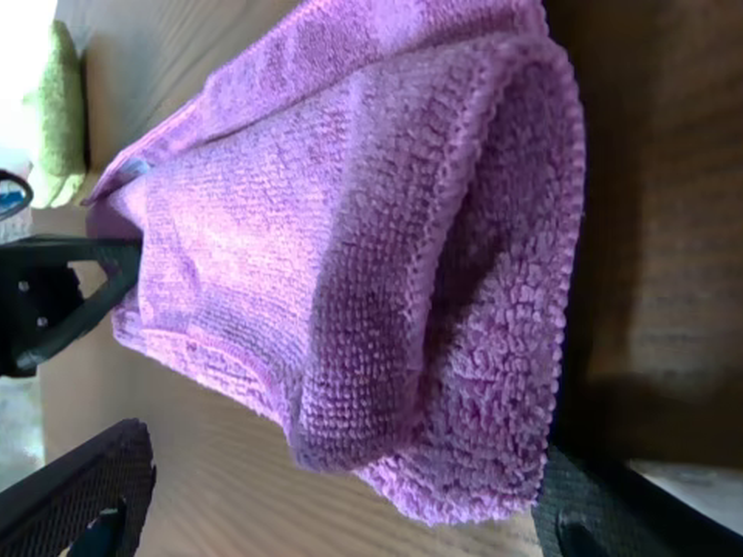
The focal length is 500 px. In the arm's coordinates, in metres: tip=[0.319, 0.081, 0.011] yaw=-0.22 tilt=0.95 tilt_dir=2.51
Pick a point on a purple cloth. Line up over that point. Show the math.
Purple cloth: at (347, 198)
Spot straight below the gripper: (339, 460)
Error right in the picture ≈ 0.002 m
Error up in the picture ≈ 0.049 m
Picture right, in the arm's axes = (cos(yaw), sin(yaw)) = (cos(-0.22), sin(-0.22)) = (0.976, -0.218)
Picture up, in the arm's axes = (-sin(yaw), cos(yaw)) = (0.218, 0.976)
Move = error right × picture right + error up × picture up = 0.002 × (0.976, -0.218) + 0.049 × (0.218, 0.976) = (0.013, 0.047) m
Goal = tip + move = (0.319, 0.081) + (0.013, 0.047) = (0.332, 0.128) m
Distance to move = √(0.013² + 0.047²) = 0.049 m
Lined up before the move (within 0.02 m)? 0.049 ≥ 0.02, so no
